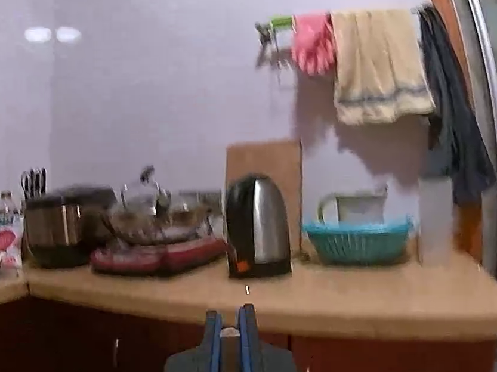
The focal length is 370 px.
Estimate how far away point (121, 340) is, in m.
0.782
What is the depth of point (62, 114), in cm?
158.1
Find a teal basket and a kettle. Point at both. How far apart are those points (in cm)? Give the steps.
Teal basket: at (339, 243), depth ≈ 84.9 cm
Kettle: at (256, 224), depth ≈ 79.2 cm
Gap in the image plane ≈ 21.0 cm
Depth gap = 84.9 - 79.2 = 5.7 cm
Distance = √(gap in the image plane² + depth gap²) = √(21.0² + 5.7²) = 21.8 cm
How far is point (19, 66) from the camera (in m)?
1.412
